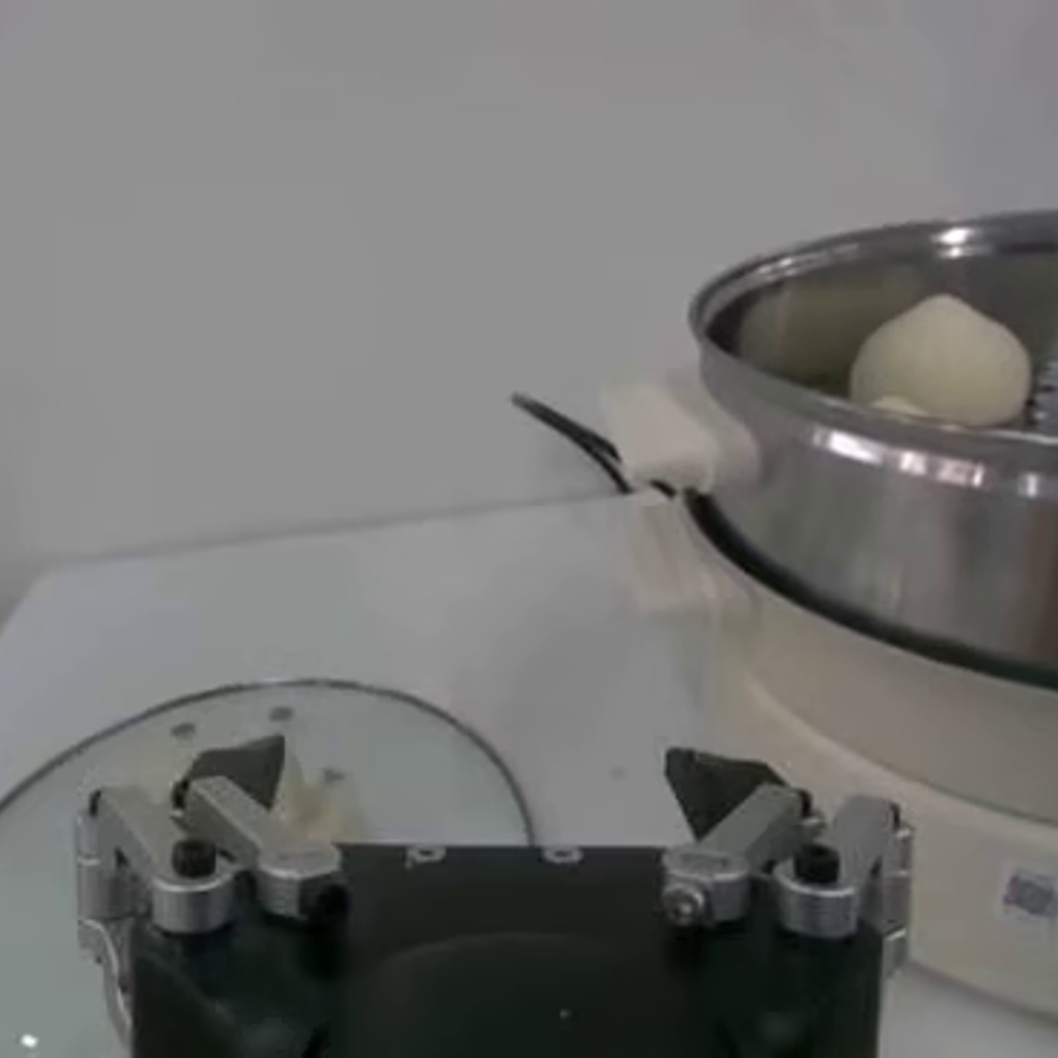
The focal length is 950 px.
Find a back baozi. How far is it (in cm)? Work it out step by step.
Location: (938, 357)
Endpoints: (865, 341), (1031, 377)
Span in the image = sqrt((1031 - 865)^2 + (377 - 341)^2) = 170 px
Actual span: about 7.1 cm
Depth = focal length * actual span / span in the image = 950 * 7.1 / 170 = 39.7 cm
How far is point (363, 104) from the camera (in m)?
0.59
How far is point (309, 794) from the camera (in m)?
0.43
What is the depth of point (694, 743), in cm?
47.9
